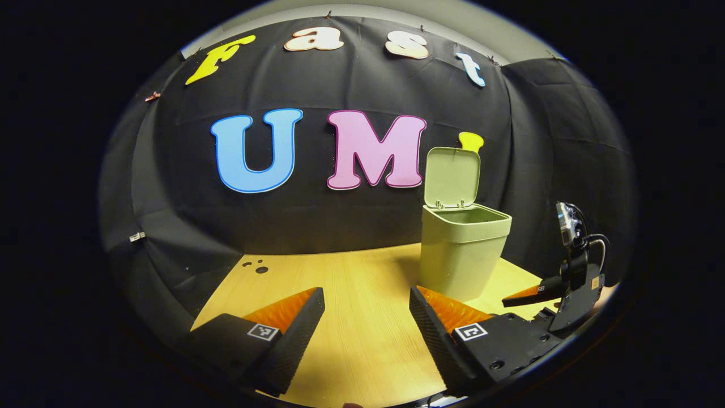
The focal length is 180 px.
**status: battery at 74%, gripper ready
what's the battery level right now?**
the battery is at 74%.

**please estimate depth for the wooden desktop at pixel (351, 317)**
Close to 15.3 inches.

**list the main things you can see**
open green bin, wooden table, gripper jaws, colourful letters, black cloth, device on the right

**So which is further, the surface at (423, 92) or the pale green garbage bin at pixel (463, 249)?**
I'd go with the surface at (423, 92).

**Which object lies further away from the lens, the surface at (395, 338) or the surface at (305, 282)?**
the surface at (305, 282)

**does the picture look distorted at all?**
yes, it has a strong fisheye look with a dark border around the round view.

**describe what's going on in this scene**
a gripper with two dark and orange jaws is reaching over a light wooden table that has an open green bin on it. behind it hangs a black cloth with big colourful letters, and another gripper-like device is off to the right.

